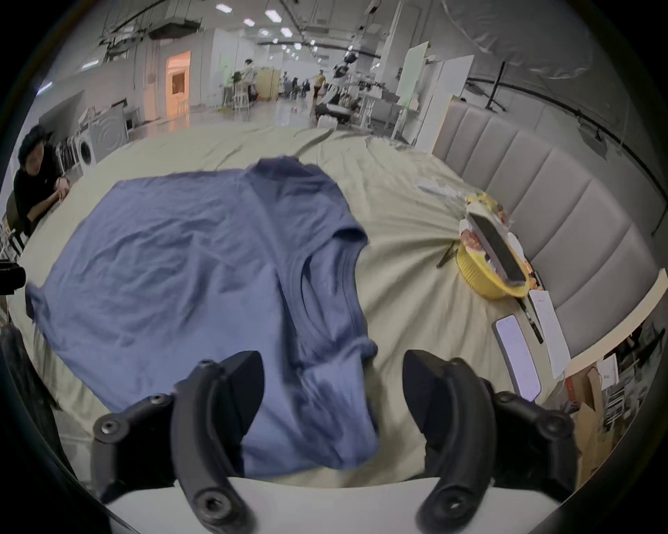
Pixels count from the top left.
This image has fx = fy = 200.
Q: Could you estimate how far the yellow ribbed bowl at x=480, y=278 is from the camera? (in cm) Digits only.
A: 27.7
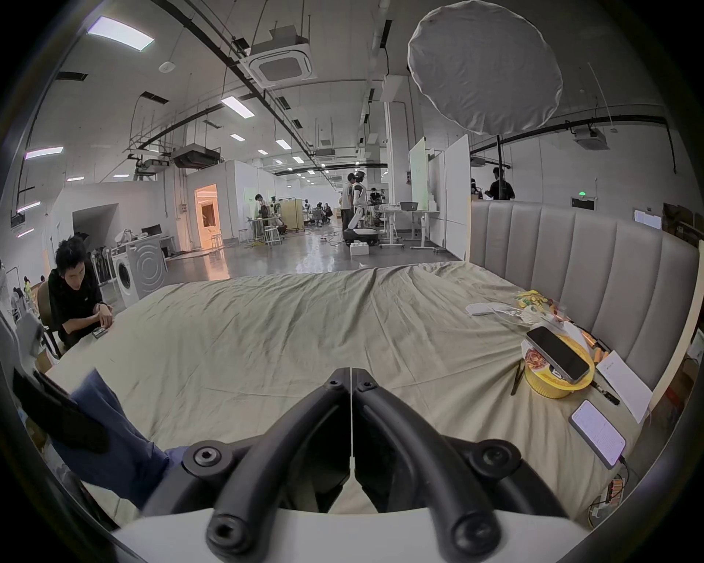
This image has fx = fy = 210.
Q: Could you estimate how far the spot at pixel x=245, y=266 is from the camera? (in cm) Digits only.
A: 356.6
